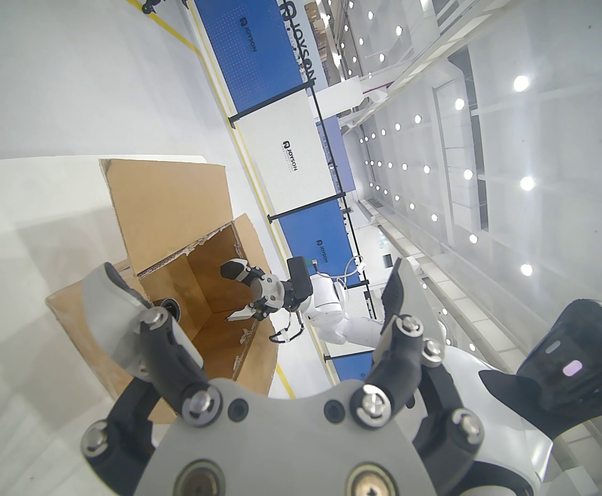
Q: Under 7 feet from the camera, the surface at <58, 67>? Format: JSON
A: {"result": true}
Q: The box at <165, 202> is how far from the camera? (in feet) Format: JSON
A: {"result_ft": 1}
Q: Estimate the distance that separates the box at <165, 202> and the surface at <448, 155>. (in feet) Format: JSON
A: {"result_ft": 22}
Q: Based on this photo, what's the distance between the surface at <413, 27> and the surface at <168, 11>? (in feet) Format: JSON
A: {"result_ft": 17}
